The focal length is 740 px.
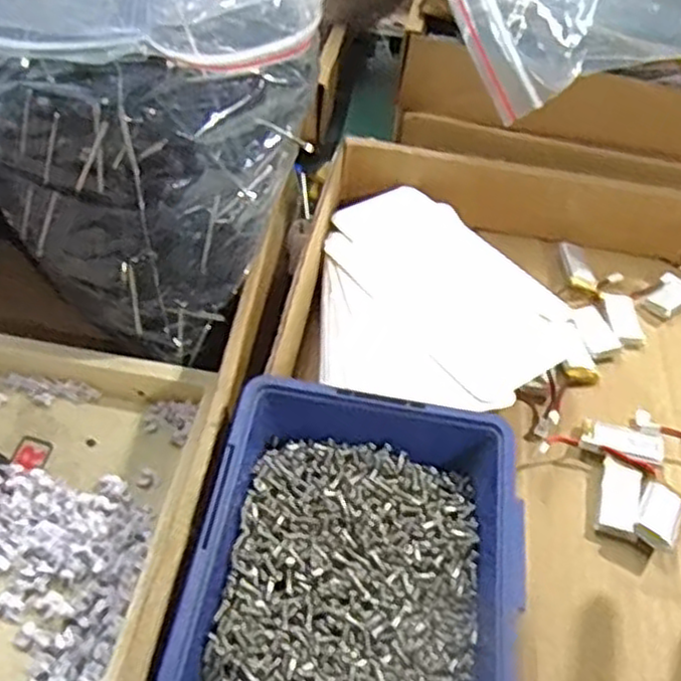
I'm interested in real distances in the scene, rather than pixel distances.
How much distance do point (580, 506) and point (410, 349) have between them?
11.7cm

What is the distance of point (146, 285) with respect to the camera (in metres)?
0.37

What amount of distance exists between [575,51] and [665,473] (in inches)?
9.35

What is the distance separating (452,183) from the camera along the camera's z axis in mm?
493

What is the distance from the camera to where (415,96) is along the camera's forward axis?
51.1 centimetres

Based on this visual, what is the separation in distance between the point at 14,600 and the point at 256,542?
105mm

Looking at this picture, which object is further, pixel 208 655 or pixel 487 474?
pixel 487 474

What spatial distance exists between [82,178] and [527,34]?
0.26m

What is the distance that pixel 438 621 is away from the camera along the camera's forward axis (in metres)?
0.30

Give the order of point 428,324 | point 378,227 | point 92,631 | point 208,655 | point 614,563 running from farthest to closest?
1. point 378,227
2. point 428,324
3. point 614,563
4. point 92,631
5. point 208,655

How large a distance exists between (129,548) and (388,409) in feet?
0.43

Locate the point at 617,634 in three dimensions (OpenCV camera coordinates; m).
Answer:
(0.123, 0.130, 0.339)

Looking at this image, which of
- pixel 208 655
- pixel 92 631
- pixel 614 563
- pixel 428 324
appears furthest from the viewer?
pixel 428 324

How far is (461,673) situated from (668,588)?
5.20 inches

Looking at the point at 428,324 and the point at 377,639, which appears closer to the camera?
the point at 377,639

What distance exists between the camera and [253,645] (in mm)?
288

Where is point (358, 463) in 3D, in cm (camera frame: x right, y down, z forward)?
(0.8, 5.5, 34.1)

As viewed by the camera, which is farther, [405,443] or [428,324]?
[428,324]

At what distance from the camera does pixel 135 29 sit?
0.29m

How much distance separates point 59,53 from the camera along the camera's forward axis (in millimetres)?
295

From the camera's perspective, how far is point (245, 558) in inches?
12.03

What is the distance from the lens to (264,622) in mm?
296

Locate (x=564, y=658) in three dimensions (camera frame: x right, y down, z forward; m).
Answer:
(0.096, 0.136, 0.329)
